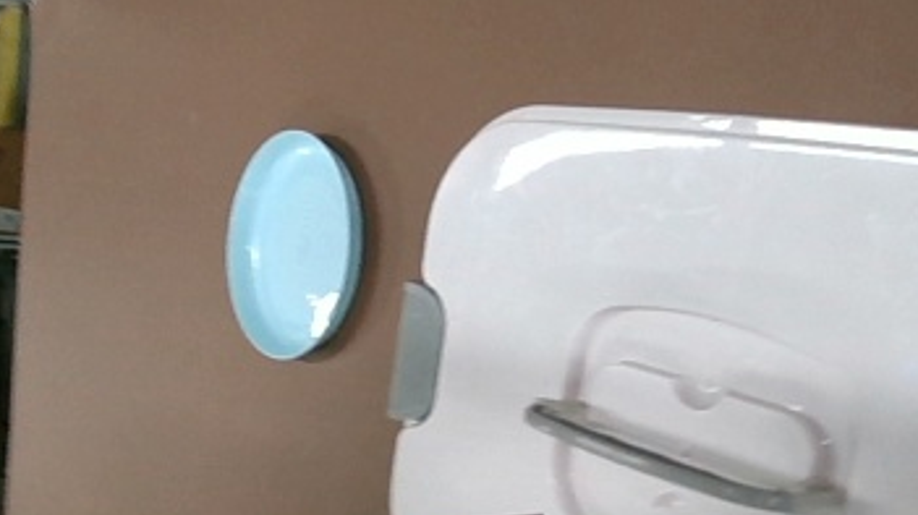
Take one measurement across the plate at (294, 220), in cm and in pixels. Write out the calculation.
Physical size ≈ 17.9 cm
Edges: (295, 132), (295, 356)
Size in pixels = 356 − 132 = 224 px
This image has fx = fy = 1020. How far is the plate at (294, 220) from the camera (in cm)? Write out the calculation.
Distance = focal length × physical size ÷ size in pixels = 1020 × 17.9 ÷ 224 = 81.5 cm
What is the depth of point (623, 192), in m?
0.392
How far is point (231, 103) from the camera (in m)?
0.927
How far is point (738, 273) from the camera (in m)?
0.353
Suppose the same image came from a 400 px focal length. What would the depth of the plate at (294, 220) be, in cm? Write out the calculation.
Distance = focal length × physical size ÷ size in pixels = 400 × 17.9 ÷ 224 = 32.0 cm
